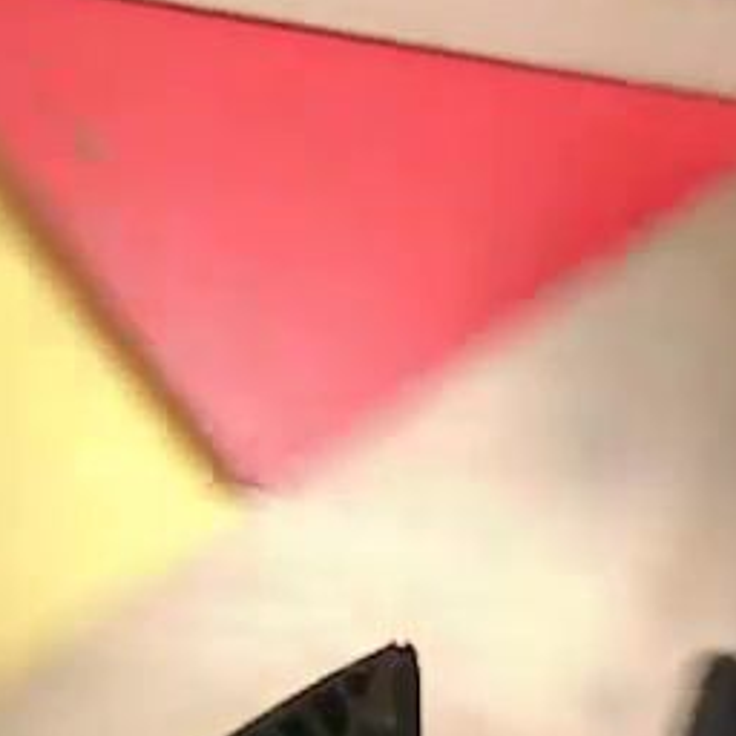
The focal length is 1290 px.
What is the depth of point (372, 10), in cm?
12.8
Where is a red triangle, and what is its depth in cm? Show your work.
Position in the image: (300, 211)
Endpoints: (259, 482), (334, 37)
Apparent size = √((334 − 259)² + (482 − 37)²) = 451 px
Real size ≈ 4.7 cm
Distance from the camera = focal length × real size ÷ apparent size = 1290 × 4.7 ÷ 451 = 13.4 cm
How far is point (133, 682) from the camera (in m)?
0.160
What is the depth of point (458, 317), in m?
0.135
